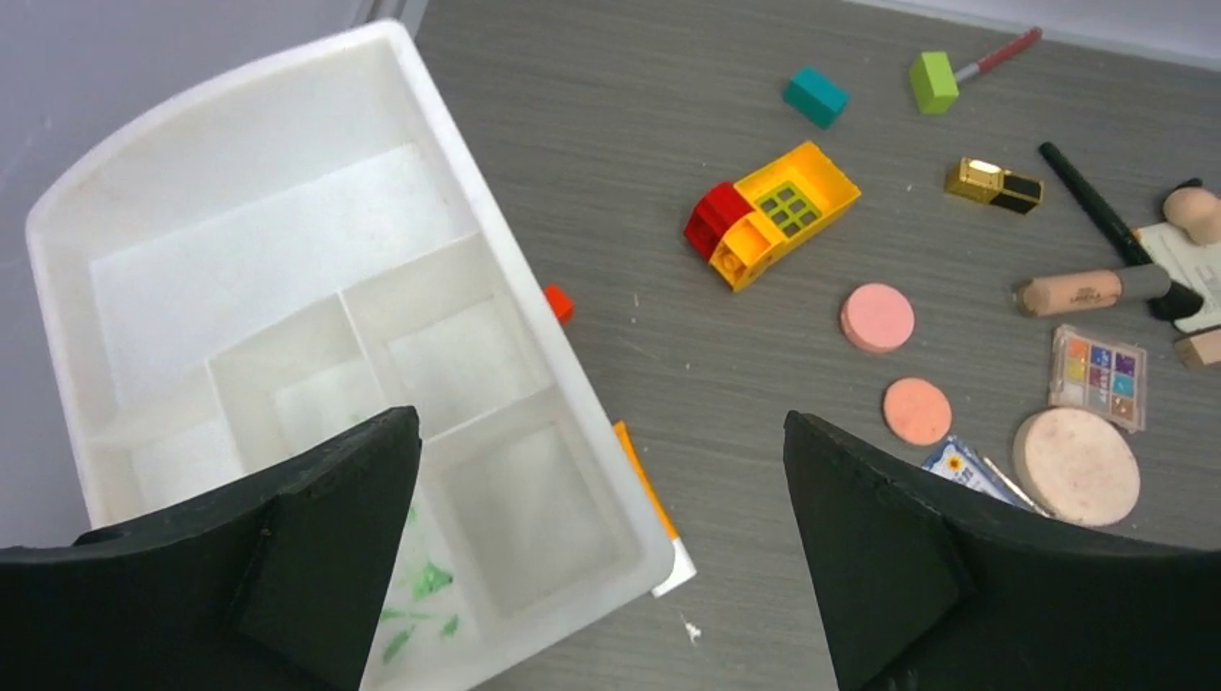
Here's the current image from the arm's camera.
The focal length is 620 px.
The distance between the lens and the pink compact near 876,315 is 48.9 centimetres.
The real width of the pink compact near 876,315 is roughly 5.4 centimetres.
